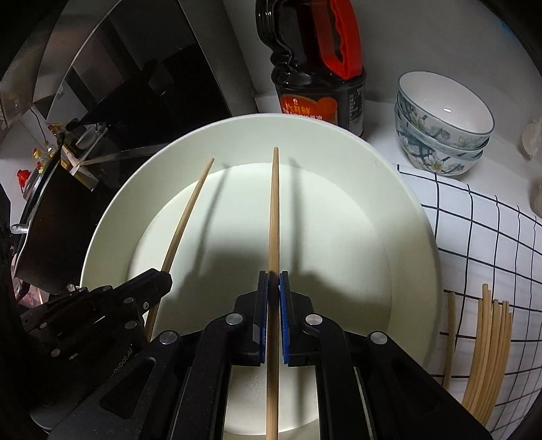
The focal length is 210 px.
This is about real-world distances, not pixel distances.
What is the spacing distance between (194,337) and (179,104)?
30.4 centimetres

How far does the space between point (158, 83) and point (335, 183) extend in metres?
0.278

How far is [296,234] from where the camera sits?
0.557 ft

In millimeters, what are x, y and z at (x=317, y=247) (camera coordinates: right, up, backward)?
(35, -13, -161)

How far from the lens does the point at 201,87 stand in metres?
0.208

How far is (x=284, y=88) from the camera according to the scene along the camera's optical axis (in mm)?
169

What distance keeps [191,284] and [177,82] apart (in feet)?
0.833

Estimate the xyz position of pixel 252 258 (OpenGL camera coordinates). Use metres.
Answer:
(-0.017, -0.022, -0.169)

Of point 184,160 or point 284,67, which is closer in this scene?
point 284,67

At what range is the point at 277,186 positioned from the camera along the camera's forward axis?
170 mm

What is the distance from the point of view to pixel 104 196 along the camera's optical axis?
26.0cm

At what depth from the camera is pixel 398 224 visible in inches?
4.63

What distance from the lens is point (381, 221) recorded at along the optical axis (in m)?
0.141

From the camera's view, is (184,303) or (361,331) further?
(184,303)

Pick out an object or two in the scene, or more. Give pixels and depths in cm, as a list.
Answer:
- dark bottle (322, 85): 15.0 cm

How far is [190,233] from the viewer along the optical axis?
0.197 meters

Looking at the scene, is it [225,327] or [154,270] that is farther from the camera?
[154,270]

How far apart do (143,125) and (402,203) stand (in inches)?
16.43
